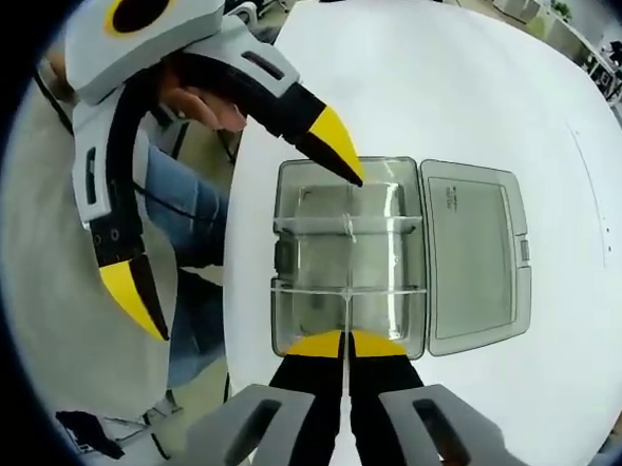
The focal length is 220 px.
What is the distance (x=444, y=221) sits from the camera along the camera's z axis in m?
0.17

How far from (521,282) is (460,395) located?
0.442ft

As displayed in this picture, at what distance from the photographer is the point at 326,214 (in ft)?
0.71

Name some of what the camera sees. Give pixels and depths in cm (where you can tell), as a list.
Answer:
- thin clear plastic divider (347, 311)
- clear plastic compartment box (347, 255)
- round white table (448, 92): 21.6 cm

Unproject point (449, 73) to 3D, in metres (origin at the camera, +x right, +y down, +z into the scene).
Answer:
(0.200, -0.246, 0.222)

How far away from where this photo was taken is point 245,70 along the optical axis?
8.5cm

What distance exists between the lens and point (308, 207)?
22.2 centimetres

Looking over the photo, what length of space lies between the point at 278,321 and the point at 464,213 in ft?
0.62

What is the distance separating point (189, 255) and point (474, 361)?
44.3 centimetres

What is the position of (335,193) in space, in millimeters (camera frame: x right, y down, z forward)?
(24, -39, 218)

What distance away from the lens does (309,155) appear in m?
0.13

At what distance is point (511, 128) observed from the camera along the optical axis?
18.5 centimetres

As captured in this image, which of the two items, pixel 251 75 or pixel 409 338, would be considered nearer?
pixel 251 75

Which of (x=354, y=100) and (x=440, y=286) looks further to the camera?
(x=354, y=100)

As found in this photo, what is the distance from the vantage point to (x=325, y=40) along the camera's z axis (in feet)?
0.94

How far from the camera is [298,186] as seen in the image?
222 millimetres

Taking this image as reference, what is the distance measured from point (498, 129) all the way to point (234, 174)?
13.71 inches

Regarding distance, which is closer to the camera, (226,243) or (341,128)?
(341,128)
